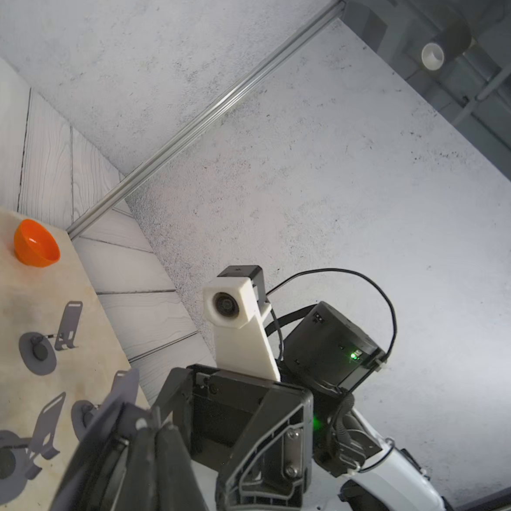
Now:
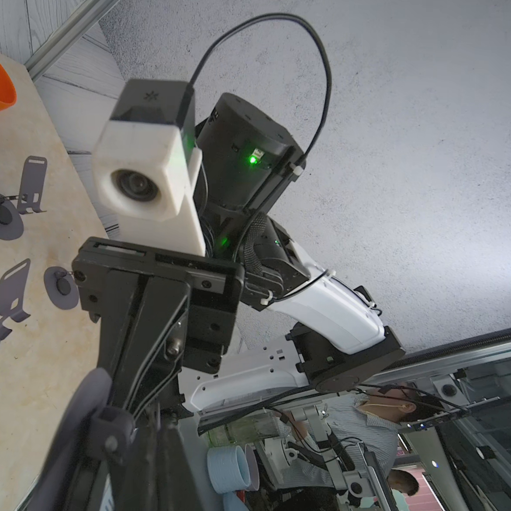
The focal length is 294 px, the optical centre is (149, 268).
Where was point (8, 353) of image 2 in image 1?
[32, 498]
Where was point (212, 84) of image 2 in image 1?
[217, 234]
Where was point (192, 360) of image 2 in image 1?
moved
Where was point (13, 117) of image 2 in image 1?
[55, 270]
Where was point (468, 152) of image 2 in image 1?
[457, 275]
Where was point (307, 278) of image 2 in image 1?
moved
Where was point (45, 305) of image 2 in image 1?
[70, 442]
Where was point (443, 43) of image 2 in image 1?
[398, 196]
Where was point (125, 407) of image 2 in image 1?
moved
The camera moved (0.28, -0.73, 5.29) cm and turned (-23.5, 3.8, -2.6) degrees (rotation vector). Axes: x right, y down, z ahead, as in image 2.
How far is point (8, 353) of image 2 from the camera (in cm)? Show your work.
Same point in image 1: (32, 498)
Lens distortion: small, but non-square pixels can throw off triangulation
Depth ≈ 41.9 cm
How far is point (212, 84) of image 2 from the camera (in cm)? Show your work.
Same point in image 1: (217, 234)
Lens distortion: small, but non-square pixels can throw off triangulation
Depth ≈ 66.0 cm
